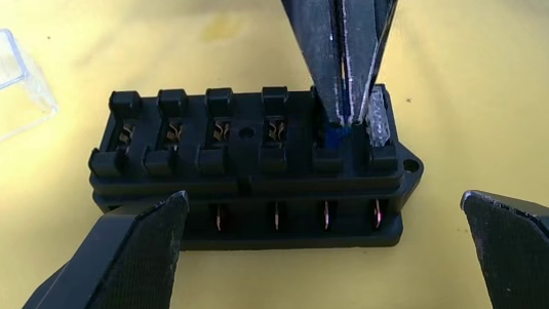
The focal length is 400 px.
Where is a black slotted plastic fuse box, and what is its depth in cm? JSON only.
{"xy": [263, 174], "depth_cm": 10.5}
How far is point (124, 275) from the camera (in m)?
0.07
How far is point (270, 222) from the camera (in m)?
0.12
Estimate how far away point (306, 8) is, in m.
0.09
